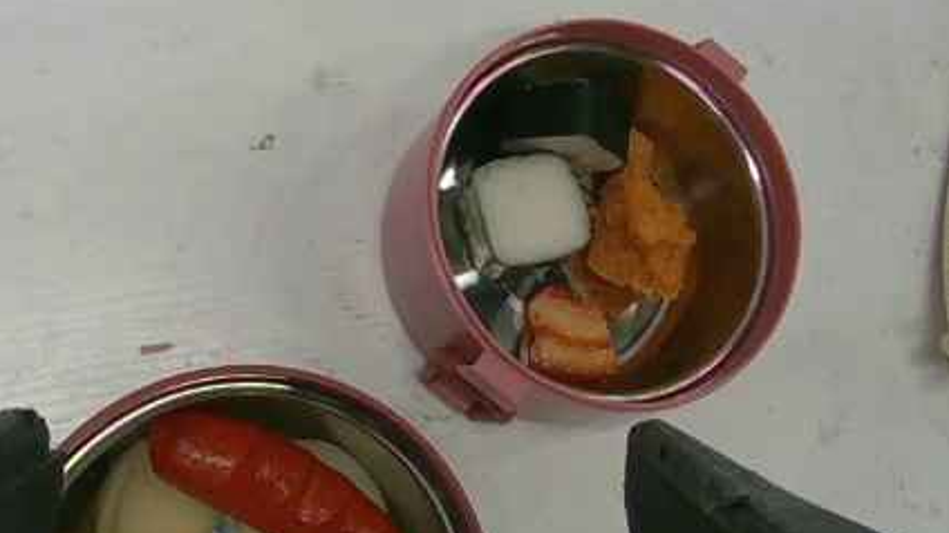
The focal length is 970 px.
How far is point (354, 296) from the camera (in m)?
0.387
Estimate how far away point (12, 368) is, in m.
0.355
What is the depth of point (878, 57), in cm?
46.0
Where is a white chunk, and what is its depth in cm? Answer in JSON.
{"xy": [529, 193], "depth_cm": 37.2}
